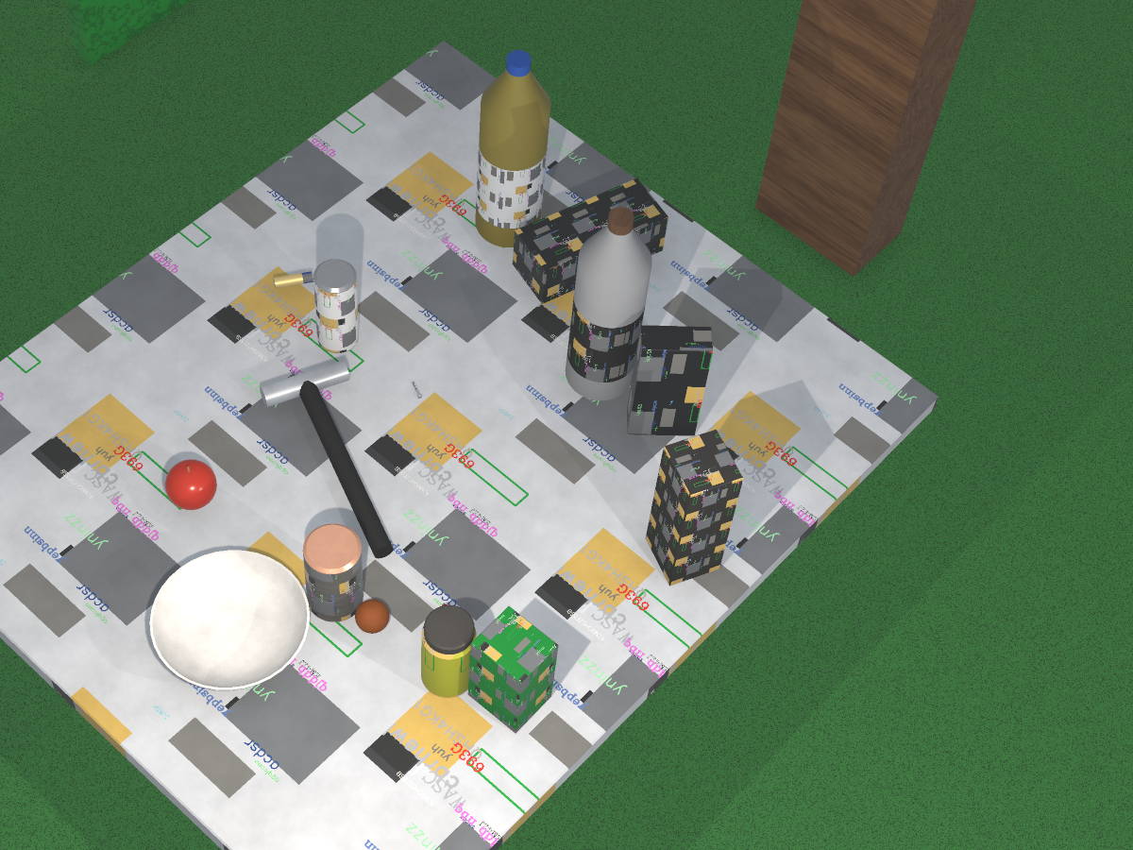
[INFO] viewer distance to the ball at pixel [372, 616] (metres): 2.27
[INFO] Distance (the bottle at pixel [512, 152], the surface at [224, 617]) (metres): 0.68
[INFO] Euclidean the surface at [753, 275]–the battery at pixel [293, 280] (metres): 0.61
